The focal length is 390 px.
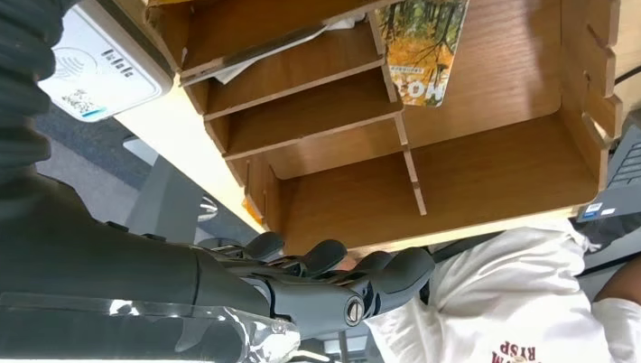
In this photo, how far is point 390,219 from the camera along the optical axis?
0.805 feet

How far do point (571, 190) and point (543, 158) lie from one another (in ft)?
0.08

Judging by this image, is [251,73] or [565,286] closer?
[251,73]

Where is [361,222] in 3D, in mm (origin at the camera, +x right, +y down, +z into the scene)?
(26, 26, 251)

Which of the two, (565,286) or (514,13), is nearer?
(514,13)

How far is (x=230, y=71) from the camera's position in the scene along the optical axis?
20.1 cm

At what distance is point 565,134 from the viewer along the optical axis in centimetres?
23.6

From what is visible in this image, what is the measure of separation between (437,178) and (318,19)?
5.03 inches

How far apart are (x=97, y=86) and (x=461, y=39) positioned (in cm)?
23.6

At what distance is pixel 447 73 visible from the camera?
230mm

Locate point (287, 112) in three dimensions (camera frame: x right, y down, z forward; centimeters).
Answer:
(-1.9, -3.9, 21.9)

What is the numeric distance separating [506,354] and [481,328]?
5.7 centimetres

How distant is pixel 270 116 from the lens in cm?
22.2

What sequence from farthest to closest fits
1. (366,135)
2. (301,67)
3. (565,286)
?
(565,286) > (366,135) > (301,67)

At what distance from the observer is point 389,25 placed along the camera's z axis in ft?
0.71

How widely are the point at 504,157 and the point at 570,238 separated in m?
0.70

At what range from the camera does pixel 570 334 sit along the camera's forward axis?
743mm

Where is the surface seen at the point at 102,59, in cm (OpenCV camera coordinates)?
(-13.9, -7.8, 24.0)

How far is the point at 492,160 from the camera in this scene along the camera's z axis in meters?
0.24

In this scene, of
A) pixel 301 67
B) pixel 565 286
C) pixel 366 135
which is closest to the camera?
pixel 301 67

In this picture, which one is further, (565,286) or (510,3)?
(565,286)

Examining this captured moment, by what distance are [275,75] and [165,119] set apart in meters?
0.18

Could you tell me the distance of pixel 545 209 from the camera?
0.22m
